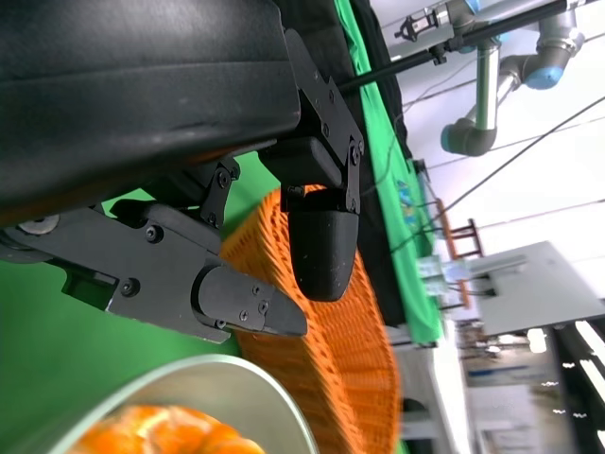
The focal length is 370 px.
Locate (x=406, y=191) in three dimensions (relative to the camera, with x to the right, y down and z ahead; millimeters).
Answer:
(266, -100, 1007)

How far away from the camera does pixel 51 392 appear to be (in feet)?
0.595

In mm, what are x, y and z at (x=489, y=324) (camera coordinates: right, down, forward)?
(585, 314, 1189)

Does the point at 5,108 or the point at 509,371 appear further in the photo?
the point at 509,371

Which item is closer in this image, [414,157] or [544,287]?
[544,287]

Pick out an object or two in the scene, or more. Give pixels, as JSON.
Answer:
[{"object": "basket", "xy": [331, 350]}]

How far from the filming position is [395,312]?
95.9 centimetres

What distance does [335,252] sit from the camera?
0.139 m

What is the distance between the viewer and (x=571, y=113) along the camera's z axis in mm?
1562

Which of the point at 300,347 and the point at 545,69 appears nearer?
the point at 300,347

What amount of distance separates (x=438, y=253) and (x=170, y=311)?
94.0cm

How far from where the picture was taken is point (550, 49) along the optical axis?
1.308 m

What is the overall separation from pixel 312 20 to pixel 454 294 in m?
0.819

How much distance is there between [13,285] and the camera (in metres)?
0.179

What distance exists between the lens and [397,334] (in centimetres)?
99.3

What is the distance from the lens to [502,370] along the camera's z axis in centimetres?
472.9

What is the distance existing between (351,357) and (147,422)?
0.327 m

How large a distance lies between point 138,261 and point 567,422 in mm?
6132
